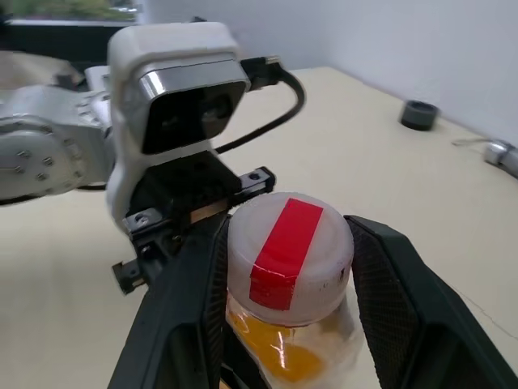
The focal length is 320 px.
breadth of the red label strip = 1 cm
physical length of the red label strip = 3 cm
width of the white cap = 3 cm
